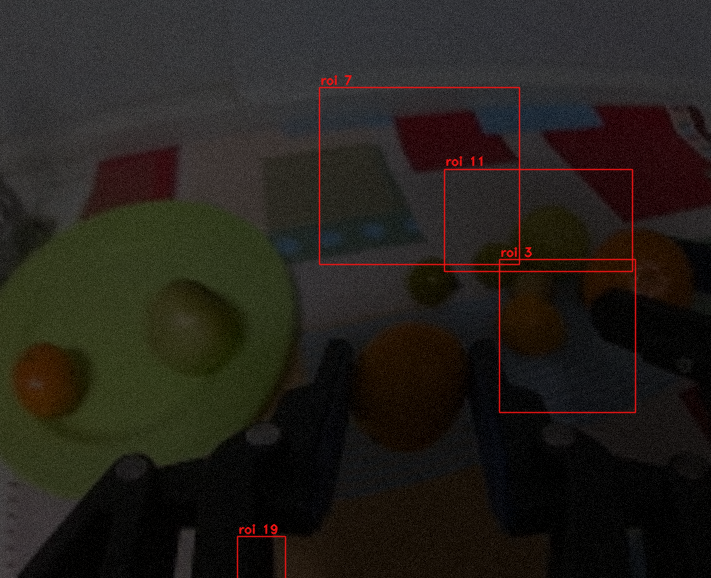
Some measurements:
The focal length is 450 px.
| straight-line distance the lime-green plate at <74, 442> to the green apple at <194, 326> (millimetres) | 97 |
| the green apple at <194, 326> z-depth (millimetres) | 207 |
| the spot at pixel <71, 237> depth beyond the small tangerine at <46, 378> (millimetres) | 98 |
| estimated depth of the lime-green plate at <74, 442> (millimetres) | 191 |
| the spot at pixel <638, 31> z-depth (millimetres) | 394 |
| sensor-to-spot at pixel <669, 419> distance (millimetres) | 198 |
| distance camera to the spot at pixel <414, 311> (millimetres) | 264 |
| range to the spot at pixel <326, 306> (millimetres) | 269 |
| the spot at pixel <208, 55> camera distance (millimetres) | 351 |
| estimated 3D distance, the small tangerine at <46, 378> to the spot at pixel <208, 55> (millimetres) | 304 |
